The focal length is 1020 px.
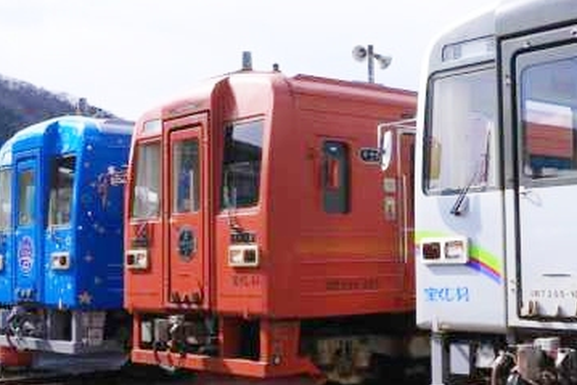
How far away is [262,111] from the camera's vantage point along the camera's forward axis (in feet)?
31.2

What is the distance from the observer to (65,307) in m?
12.2

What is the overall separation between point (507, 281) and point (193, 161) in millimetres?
4576

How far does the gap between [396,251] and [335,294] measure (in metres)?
1.04

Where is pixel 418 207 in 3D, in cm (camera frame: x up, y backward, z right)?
(-11, -726, 94)

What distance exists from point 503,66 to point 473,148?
62cm

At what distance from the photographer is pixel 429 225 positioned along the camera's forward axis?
715 cm

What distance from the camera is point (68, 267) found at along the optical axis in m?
12.1

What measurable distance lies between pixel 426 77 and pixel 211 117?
3.13 meters

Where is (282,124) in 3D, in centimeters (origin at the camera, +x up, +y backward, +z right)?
(63, -940, -6)

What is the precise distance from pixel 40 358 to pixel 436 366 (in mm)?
7934

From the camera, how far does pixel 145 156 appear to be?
1108 centimetres

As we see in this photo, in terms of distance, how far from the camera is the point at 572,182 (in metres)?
6.18

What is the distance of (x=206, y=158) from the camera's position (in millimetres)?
9962

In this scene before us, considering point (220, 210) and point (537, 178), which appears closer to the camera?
point (537, 178)

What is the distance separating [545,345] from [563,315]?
0.24 meters

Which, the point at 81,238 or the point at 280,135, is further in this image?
the point at 81,238

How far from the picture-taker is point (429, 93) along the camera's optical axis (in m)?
7.31

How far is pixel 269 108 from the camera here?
9.45 m

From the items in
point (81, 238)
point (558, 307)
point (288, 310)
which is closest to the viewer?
point (558, 307)

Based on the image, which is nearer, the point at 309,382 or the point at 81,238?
the point at 309,382

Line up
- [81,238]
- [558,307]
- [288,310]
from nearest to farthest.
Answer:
[558,307]
[288,310]
[81,238]

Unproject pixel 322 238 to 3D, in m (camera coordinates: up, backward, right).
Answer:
(-0.43, -9.64, 0.32)
